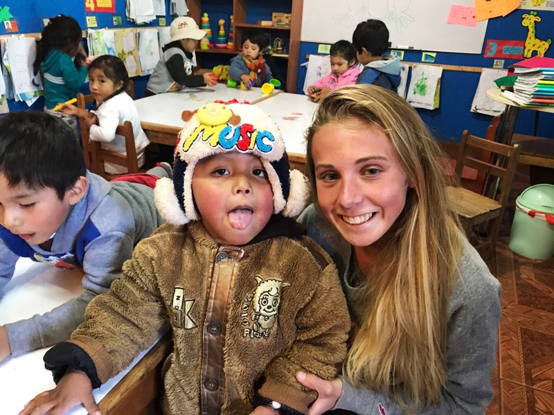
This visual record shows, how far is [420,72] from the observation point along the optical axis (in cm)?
454

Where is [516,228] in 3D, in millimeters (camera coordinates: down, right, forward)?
(139, 1581, 2797)

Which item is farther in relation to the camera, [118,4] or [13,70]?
[118,4]

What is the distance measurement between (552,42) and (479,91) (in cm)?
76

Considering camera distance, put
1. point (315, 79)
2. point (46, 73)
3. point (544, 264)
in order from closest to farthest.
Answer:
point (544, 264) → point (46, 73) → point (315, 79)

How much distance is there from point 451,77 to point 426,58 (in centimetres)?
34

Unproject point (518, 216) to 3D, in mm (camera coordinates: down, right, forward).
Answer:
(56, 1568, 2758)

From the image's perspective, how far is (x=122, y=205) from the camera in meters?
1.08

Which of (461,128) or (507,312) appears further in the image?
(461,128)

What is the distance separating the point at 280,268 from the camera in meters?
0.90

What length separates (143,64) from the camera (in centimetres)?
463

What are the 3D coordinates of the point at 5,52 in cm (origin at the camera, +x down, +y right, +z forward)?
(-113, -198, 309)

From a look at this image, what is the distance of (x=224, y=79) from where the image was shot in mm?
4449

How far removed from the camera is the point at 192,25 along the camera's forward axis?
384 cm

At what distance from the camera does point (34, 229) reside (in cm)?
90

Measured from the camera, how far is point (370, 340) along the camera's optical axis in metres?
0.95

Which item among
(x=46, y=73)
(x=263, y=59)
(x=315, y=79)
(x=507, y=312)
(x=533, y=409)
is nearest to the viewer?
(x=533, y=409)

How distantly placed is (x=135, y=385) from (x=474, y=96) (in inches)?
181

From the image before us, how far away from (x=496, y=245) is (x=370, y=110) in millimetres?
2497

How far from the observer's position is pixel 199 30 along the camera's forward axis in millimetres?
3898

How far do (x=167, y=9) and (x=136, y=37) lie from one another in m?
0.75

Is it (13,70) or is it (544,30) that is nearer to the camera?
(13,70)

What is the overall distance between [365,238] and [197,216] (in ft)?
1.21
